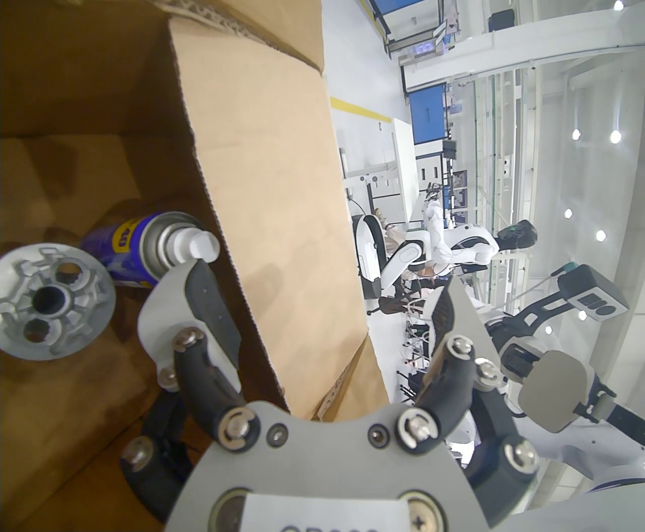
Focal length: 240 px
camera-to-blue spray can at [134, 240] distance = 4.9 in
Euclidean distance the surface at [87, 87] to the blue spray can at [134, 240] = 3.1 in
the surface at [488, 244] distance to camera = 64.0 in
